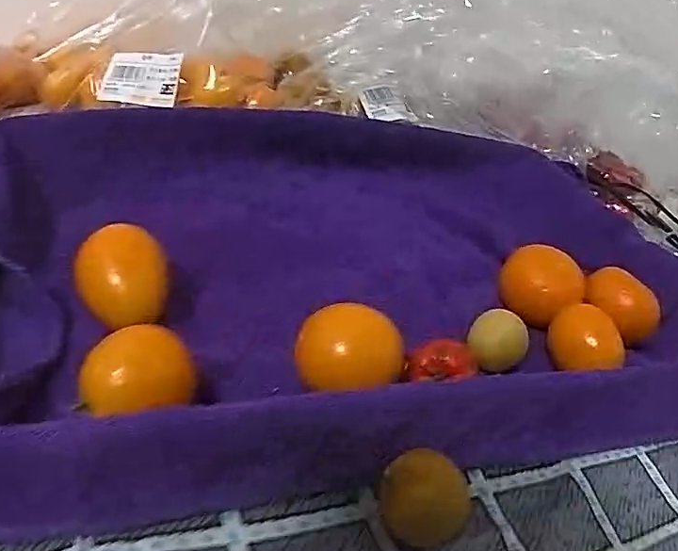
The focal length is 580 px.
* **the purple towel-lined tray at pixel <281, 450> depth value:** 14cm
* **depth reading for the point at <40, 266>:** 21cm
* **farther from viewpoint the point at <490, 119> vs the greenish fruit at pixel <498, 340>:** the point at <490, 119>
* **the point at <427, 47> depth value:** 37cm
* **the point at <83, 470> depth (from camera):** 12cm
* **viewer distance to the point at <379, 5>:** 38cm
